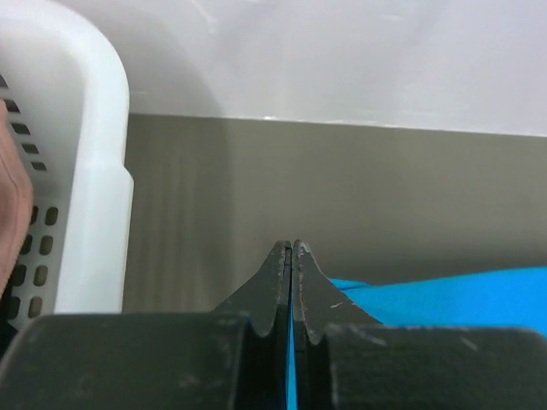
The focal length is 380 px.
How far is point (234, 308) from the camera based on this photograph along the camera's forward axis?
83 mm

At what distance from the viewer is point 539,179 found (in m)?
0.29

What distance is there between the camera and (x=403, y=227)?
254 millimetres

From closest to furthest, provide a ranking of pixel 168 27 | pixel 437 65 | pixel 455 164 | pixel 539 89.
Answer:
pixel 168 27 → pixel 437 65 → pixel 539 89 → pixel 455 164

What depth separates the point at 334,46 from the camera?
7.53 inches

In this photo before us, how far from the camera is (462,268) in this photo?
25.5cm

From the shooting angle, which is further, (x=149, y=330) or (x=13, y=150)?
(x=13, y=150)

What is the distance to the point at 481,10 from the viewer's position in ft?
0.56

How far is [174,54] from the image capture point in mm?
190

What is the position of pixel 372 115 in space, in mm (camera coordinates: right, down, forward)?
(70, -63, 262)

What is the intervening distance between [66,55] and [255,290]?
0.10 meters

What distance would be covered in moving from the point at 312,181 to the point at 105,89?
0.15 meters

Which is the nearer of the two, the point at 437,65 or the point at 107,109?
the point at 107,109

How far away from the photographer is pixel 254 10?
165mm

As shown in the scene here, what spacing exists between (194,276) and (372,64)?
0.16 m

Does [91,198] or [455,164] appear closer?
[91,198]

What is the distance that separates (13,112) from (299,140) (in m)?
0.16

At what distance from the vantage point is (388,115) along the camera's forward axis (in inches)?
10.30

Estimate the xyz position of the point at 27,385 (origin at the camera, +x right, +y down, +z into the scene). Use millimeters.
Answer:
(-20, 15, 32)

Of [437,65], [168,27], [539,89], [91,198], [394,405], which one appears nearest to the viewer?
[394,405]

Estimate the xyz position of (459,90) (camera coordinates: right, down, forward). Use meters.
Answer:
(0.121, -0.074, 0.237)

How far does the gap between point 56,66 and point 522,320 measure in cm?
29.3

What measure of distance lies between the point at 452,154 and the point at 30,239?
28.2 centimetres
